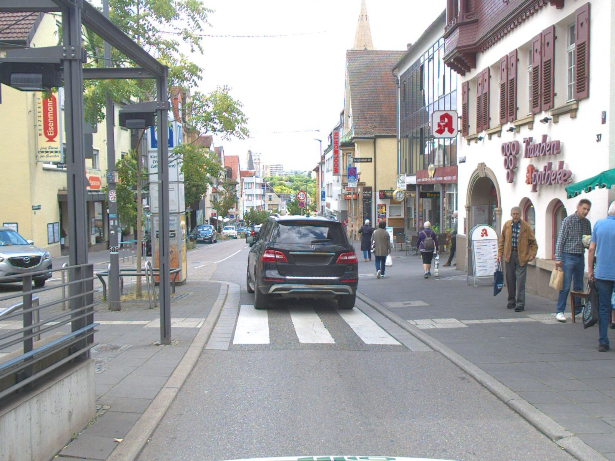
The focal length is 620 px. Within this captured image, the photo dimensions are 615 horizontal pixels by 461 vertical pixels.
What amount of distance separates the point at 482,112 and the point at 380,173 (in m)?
29.0

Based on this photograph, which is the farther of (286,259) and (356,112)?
(356,112)

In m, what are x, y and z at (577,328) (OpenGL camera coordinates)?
(3.99, -1.38, -9.13)

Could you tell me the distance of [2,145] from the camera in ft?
85.6

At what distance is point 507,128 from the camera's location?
1483cm

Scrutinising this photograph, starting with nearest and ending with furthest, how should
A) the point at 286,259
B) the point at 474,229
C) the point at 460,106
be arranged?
the point at 286,259, the point at 474,229, the point at 460,106

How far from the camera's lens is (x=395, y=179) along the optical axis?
4574 cm

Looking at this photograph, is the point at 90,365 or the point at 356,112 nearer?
the point at 90,365

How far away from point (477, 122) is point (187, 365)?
535 inches

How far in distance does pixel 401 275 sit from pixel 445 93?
1534 cm

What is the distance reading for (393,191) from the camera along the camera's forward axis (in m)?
43.5

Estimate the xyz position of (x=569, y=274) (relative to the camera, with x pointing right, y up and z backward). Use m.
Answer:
(4.11, -0.66, -9.70)

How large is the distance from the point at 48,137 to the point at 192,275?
1173 cm

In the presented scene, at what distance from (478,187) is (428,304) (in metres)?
6.45

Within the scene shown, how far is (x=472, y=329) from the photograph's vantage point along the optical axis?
9276mm

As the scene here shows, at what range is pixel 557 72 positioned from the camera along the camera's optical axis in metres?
11.9

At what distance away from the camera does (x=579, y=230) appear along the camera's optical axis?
9.65 metres

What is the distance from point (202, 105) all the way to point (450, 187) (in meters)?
17.2

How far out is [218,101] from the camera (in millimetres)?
12518

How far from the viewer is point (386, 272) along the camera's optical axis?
18.3 meters

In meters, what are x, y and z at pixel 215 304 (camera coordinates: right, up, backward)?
(-1.84, -1.40, -12.40)

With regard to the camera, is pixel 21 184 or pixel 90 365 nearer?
pixel 90 365

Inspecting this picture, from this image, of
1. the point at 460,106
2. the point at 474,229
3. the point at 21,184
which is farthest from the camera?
the point at 21,184
